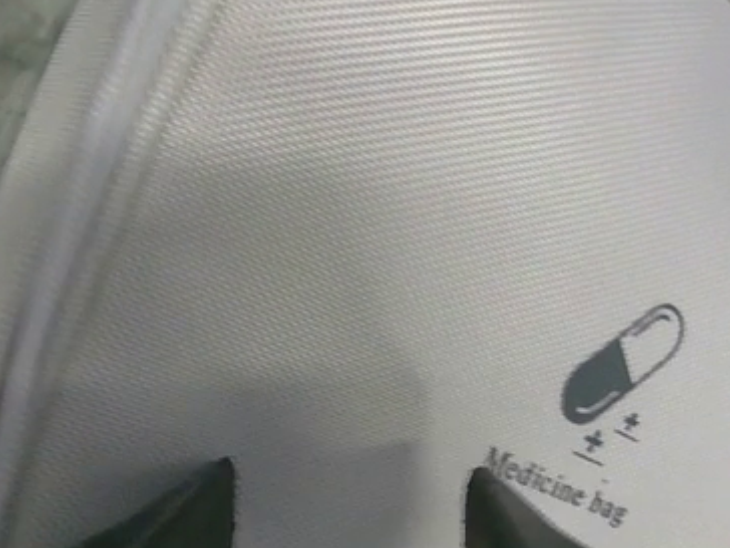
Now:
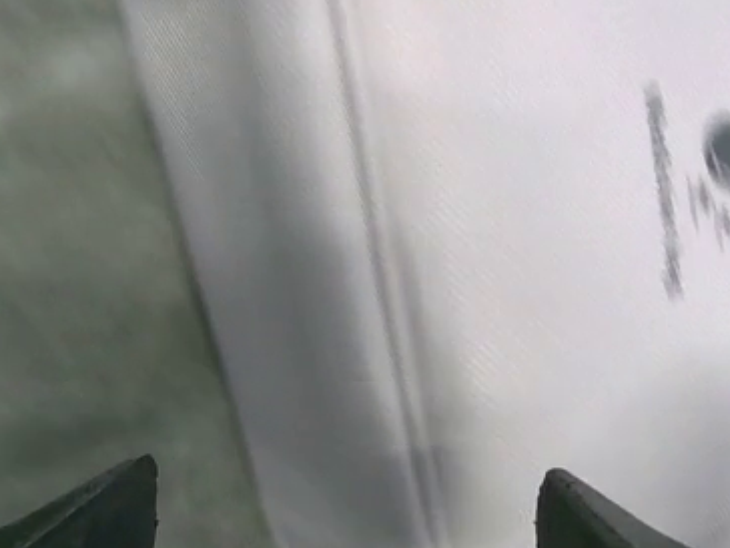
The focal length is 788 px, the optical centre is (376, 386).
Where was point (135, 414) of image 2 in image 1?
out of view
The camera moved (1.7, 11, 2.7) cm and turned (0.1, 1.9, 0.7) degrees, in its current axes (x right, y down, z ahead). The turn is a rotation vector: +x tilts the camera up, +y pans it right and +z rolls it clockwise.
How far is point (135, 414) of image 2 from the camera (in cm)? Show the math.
Match in image 1: out of view, so can't triangulate
Depth ~ 23.4 cm
